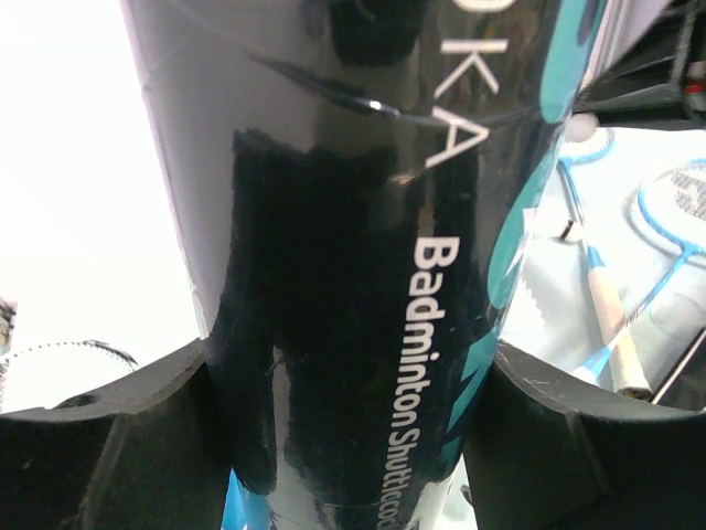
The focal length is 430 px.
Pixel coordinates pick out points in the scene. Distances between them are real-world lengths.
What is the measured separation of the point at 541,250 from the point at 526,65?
0.565 metres

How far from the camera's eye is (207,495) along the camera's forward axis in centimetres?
9.6

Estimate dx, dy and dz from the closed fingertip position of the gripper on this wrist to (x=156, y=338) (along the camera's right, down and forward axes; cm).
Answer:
(-25.1, 7.0, 39.1)

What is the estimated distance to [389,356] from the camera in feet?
0.233

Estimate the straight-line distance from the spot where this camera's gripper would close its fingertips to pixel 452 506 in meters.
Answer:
0.303

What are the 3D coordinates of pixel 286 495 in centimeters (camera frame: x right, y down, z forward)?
(-1.6, 5.2, 9.8)

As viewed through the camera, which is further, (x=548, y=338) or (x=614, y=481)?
(x=548, y=338)

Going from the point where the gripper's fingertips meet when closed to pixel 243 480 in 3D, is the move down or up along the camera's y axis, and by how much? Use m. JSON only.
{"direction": "down", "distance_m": 0.035}

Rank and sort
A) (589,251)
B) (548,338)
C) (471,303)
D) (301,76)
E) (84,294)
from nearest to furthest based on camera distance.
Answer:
(301,76)
(471,303)
(548,338)
(589,251)
(84,294)

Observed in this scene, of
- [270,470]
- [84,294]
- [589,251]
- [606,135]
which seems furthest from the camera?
[606,135]

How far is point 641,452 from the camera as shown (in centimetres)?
4.9

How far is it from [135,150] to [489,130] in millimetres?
640

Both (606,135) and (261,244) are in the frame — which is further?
(606,135)

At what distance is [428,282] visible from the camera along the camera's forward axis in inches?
2.52

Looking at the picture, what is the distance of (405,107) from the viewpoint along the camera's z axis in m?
0.050

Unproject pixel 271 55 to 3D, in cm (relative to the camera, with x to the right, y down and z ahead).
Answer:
(-0.9, -2.4, 4.8)

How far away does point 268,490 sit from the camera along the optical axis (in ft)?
0.329

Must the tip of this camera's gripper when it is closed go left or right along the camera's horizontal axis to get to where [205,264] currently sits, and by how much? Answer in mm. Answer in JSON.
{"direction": "left", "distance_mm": 23}

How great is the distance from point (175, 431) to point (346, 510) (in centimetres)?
4.4

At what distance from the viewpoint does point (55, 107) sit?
20.36 inches

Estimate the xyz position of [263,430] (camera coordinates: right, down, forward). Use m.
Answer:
(-0.019, 0.033, 0.087)

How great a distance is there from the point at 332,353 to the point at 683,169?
2.485 ft

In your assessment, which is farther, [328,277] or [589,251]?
[589,251]

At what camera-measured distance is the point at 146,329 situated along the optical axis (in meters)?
0.553

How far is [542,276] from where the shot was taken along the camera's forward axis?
1.762 feet

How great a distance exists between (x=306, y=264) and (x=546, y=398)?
0.048 meters

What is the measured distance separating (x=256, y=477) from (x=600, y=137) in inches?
31.80
